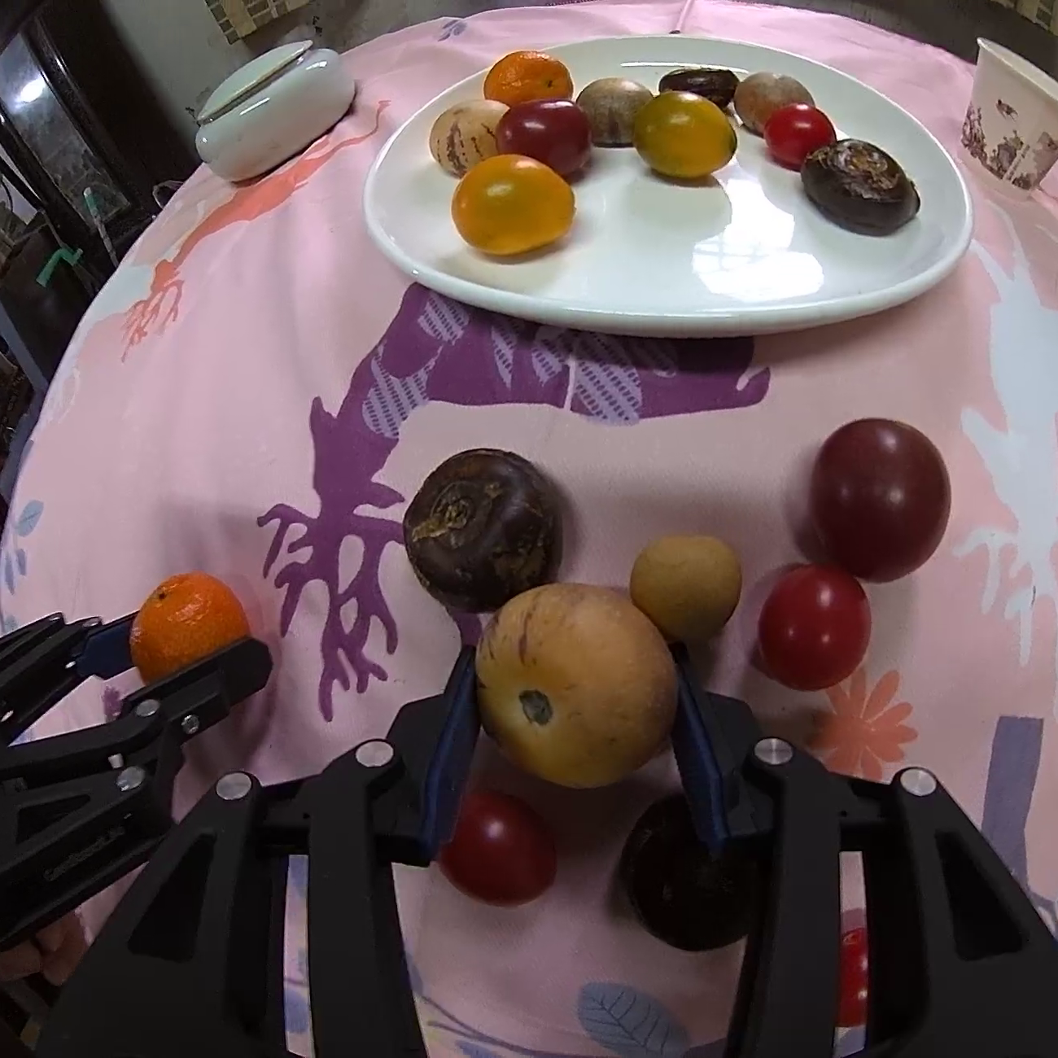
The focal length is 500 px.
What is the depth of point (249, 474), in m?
0.17
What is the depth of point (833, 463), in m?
0.10
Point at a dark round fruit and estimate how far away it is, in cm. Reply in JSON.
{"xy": [481, 526], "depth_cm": 11.9}
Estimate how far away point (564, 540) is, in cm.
13.7
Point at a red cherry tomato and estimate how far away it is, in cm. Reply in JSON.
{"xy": [815, 622], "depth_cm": 10.1}
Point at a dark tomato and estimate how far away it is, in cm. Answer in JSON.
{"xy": [499, 857], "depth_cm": 9.7}
